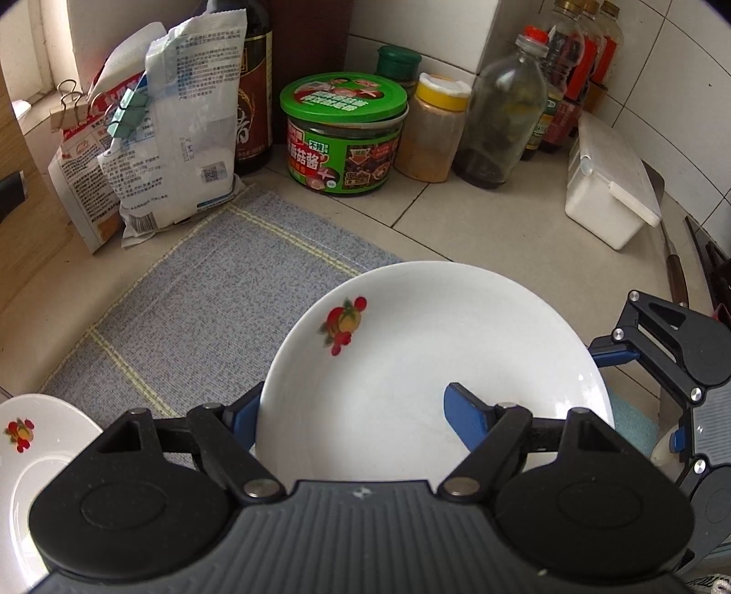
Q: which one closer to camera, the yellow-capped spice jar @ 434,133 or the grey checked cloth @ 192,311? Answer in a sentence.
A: Between the yellow-capped spice jar @ 434,133 and the grey checked cloth @ 192,311, the one that comes first in depth is the grey checked cloth.
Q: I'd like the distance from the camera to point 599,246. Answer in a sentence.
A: The distance between the lens and point 599,246 is 309 millimetres.
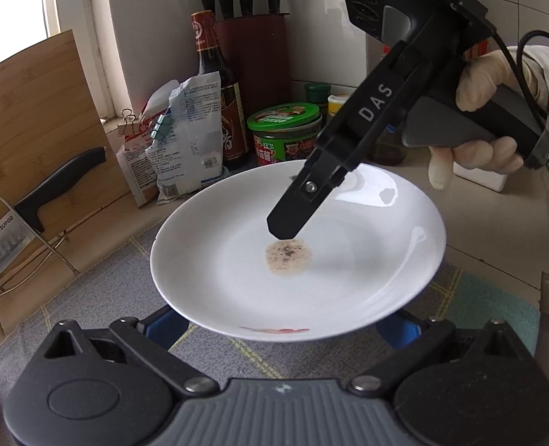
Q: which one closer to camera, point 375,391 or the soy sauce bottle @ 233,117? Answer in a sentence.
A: Between point 375,391 and the soy sauce bottle @ 233,117, the one that comes first in depth is point 375,391.
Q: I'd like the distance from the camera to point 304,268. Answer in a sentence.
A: The distance between the lens and point 304,268 is 159 millimetres.
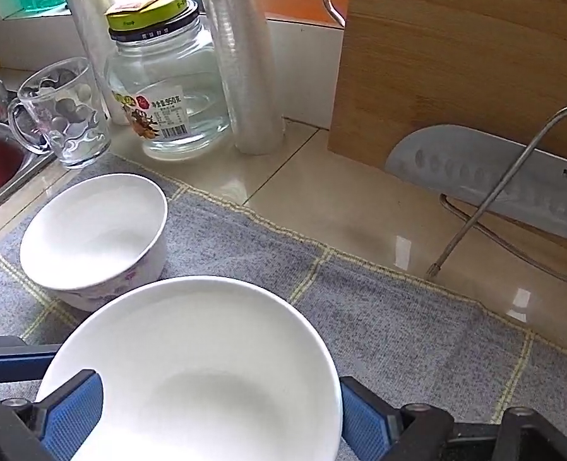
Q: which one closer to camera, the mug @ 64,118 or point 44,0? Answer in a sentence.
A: Between the mug @ 64,118 and point 44,0, the one that comes first in depth is the mug @ 64,118.
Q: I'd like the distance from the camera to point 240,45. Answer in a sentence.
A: The distance between the lens and point 240,45 is 360 millimetres.
